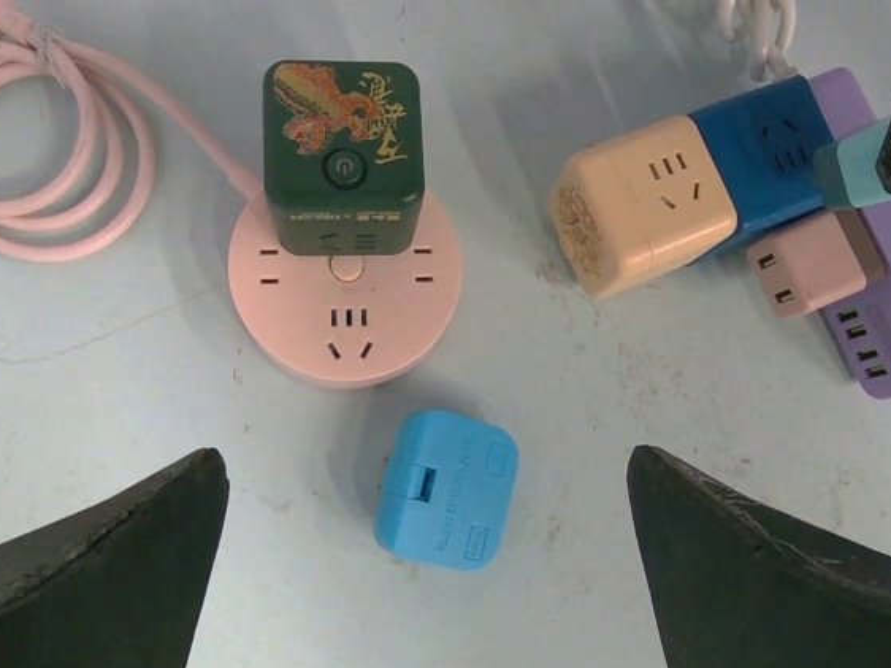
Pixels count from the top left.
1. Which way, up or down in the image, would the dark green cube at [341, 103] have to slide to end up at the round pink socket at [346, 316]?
down
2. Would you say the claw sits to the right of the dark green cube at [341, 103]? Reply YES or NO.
YES
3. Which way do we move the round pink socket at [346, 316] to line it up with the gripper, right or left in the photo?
right
